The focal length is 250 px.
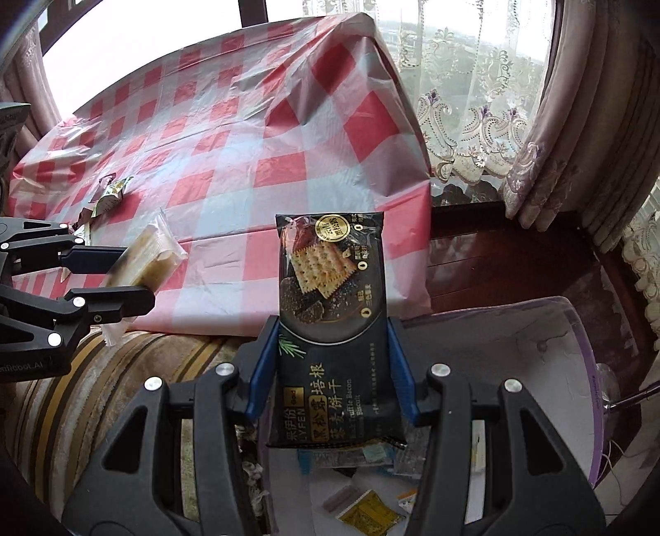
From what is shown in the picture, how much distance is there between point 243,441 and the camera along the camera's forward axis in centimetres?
13.3

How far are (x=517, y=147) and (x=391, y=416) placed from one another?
3.920ft

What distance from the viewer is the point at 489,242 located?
984 millimetres

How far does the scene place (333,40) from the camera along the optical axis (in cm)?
23.5

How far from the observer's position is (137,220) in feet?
0.810

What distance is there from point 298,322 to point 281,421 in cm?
4.7

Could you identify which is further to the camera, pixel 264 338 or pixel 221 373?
pixel 264 338

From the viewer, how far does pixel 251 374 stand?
0.251 feet

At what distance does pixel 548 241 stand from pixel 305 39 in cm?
134.6

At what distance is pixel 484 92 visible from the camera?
2.121ft

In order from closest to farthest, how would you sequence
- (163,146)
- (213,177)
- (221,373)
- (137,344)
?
(221,373), (137,344), (213,177), (163,146)

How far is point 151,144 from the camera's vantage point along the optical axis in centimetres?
37.2

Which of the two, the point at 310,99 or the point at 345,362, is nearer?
the point at 345,362

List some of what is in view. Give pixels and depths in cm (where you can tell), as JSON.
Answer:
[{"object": "black cracker packet", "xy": [332, 313], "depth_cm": 11.3}, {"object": "white bin", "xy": [548, 342]}]

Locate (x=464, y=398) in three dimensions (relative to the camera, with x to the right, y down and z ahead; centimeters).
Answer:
(3.9, 4.2, 6.1)

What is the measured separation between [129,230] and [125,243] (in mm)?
23

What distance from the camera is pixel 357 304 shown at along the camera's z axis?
114 millimetres

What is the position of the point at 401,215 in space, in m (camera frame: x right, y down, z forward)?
(0.057, -0.035, 0.204)
